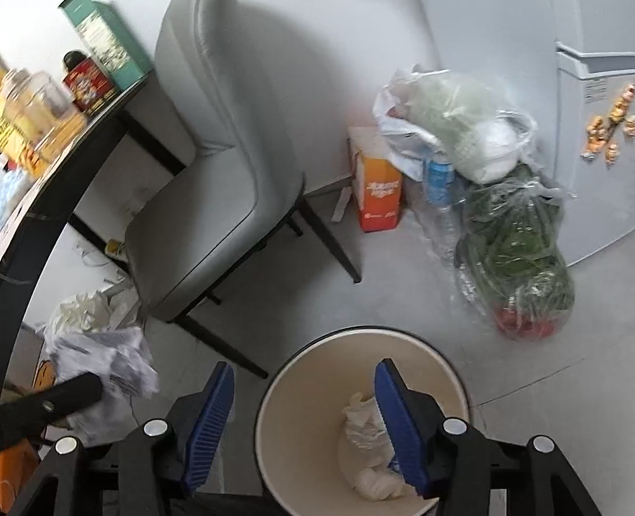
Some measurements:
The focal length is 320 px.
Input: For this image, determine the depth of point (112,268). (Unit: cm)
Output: about 120.1cm
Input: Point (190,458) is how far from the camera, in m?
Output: about 0.065m
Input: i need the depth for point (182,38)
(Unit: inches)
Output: about 23.3in
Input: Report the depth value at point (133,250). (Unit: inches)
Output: about 26.9in
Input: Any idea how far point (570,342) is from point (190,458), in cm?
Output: about 84.9cm
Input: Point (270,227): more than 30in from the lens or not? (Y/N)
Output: N
